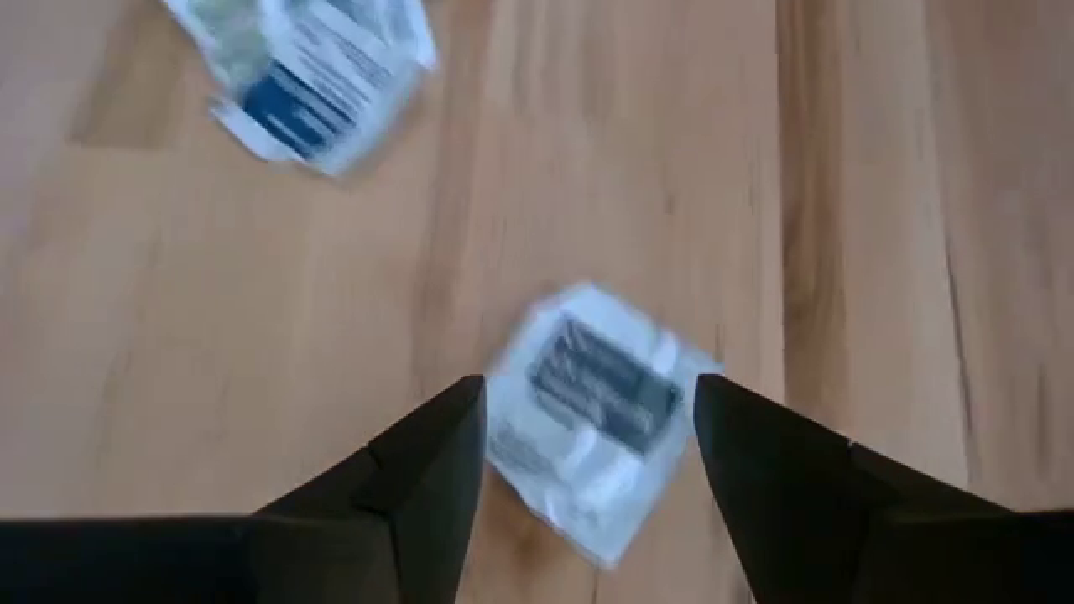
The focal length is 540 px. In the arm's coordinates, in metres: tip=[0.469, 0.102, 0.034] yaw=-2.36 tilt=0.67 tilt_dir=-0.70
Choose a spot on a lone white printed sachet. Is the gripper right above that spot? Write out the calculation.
Lone white printed sachet: at (591, 411)
Spot straight below the gripper: (595, 411)
Gap right in the image: about -0.001 m
Gap up in the image: about -0.001 m
Image right, in the arm's axes = (cos(yaw), sin(yaw)) = (cos(-2.36), sin(-2.36)) = (-0.710, -0.704)
Image up, in the arm's axes = (-sin(yaw), cos(yaw)) = (0.704, -0.710)
Move = gap right * image right + gap up * image up = -0.001 * (-0.710, -0.704) + (-0.001) * (0.704, -0.710) = (0.000, 0.001) m
Target = tip + move = (0.469, 0.102) + (0.000, 0.001) = (0.469, 0.103) m
Length of the move = sqrt(0.000^2 + 0.001^2) = 0.001 m
Lined up (within 0.02 m)? 0.001 < 0.02, so yes
